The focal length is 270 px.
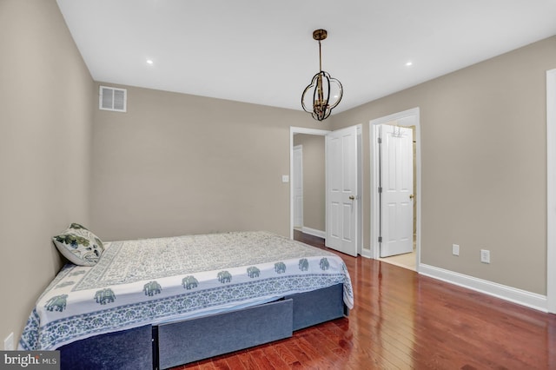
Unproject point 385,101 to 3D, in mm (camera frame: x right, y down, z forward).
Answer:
(1634, -1277, 4176)

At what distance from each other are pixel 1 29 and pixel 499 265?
426 cm

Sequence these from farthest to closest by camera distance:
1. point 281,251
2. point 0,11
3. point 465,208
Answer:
point 465,208 → point 281,251 → point 0,11

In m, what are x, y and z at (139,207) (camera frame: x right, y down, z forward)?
(-1.88, 0.30, 3.73)

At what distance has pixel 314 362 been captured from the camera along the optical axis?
5.99ft

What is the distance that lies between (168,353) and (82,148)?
94.2 inches

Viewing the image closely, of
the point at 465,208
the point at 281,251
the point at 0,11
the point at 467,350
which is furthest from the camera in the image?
the point at 465,208

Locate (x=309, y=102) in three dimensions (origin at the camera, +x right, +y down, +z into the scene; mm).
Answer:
(523, -1355, 4523)

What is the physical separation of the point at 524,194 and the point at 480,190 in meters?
0.39

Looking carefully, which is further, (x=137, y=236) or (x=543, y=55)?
(x=137, y=236)

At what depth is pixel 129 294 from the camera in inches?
67.3

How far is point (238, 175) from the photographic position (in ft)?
14.4

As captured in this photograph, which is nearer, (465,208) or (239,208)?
(465,208)

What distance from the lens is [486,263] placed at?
2.99 meters

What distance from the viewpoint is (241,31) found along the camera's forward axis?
7.99ft

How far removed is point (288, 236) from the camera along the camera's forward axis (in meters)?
4.73

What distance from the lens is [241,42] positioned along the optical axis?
2605 millimetres

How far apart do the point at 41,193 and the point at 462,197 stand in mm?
3991

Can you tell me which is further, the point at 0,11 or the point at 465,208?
the point at 465,208

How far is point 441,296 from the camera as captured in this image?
2.91 meters

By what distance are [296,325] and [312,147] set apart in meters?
4.67

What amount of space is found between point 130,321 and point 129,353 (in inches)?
7.1

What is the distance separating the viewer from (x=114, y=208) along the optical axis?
360 centimetres
